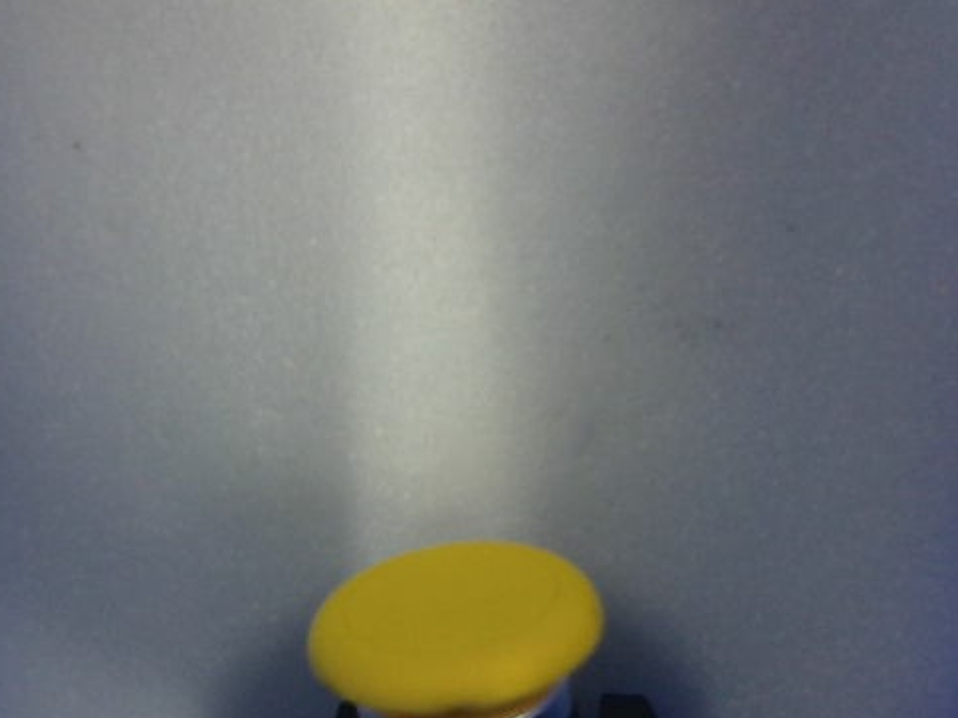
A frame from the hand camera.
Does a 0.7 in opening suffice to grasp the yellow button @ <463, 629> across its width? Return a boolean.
False
